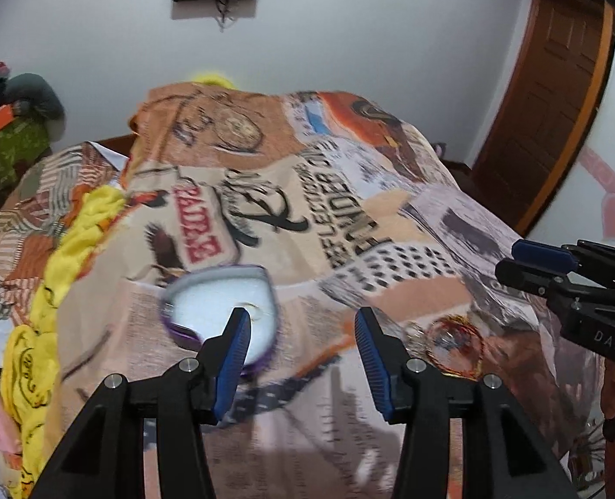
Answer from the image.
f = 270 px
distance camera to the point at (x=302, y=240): 30.4 centimetres
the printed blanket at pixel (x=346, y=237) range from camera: 31.2 centimetres
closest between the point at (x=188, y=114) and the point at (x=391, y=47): The point at (x=188, y=114)
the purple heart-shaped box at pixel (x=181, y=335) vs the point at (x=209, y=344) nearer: The point at (x=209, y=344)
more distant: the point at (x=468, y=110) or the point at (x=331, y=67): The point at (x=468, y=110)
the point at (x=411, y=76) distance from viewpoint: 134.5 centimetres
